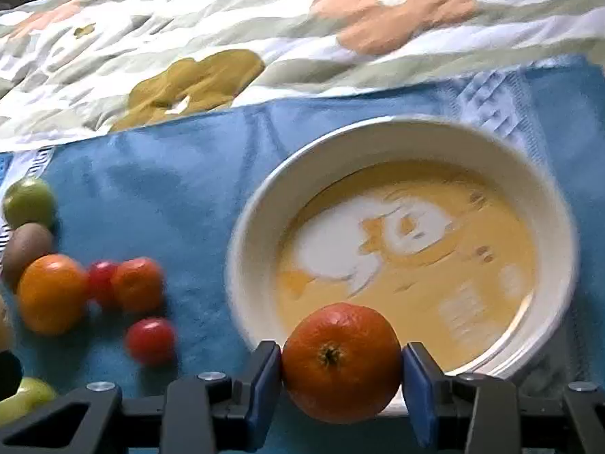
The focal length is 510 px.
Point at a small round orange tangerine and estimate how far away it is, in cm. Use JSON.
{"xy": [341, 362], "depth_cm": 12.8}
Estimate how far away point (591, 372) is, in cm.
25.0
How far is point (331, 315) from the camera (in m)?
0.138
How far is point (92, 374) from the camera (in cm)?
31.5
